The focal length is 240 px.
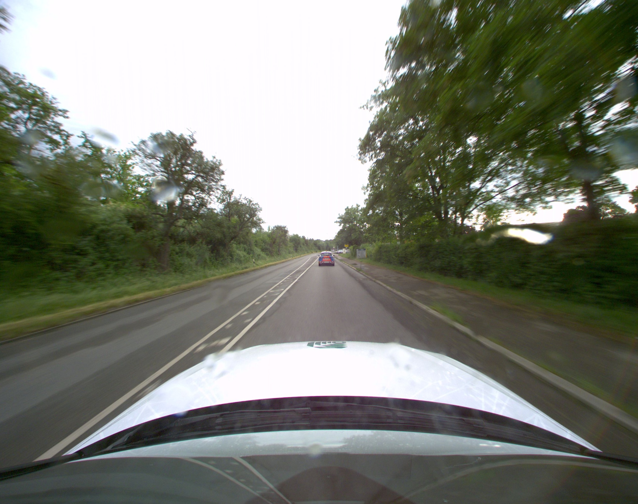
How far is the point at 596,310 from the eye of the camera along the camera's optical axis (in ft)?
15.7

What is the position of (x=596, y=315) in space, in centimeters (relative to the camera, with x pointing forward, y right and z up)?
(459, 526, -123)

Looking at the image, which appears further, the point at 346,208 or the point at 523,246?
the point at 346,208

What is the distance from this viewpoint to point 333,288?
9800mm

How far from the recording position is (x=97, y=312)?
6679 mm

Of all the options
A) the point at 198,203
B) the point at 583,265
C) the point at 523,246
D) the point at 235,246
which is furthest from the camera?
the point at 235,246

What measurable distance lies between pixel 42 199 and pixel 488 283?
16.8m

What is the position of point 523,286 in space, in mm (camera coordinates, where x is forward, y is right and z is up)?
(7609, 6369, -1135)

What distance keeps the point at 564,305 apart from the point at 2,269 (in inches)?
673

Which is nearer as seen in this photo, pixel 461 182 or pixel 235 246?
pixel 461 182

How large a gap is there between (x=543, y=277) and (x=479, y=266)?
123 inches

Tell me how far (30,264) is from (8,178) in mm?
3284

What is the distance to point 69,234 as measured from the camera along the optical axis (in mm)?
10501

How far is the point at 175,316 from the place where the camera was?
240 inches

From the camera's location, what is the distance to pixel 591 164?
286 inches

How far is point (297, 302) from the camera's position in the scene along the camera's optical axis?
7200 millimetres

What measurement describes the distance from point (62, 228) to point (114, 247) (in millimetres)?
3930

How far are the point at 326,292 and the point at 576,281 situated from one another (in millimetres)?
6811

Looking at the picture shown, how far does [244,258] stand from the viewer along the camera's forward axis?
1198 inches

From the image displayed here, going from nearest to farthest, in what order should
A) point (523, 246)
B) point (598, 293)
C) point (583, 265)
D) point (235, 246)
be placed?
point (598, 293), point (583, 265), point (523, 246), point (235, 246)

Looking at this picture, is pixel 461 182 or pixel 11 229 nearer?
pixel 461 182

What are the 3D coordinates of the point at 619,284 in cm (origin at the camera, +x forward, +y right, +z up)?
(509, 632, -72)

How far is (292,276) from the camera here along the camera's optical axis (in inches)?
572
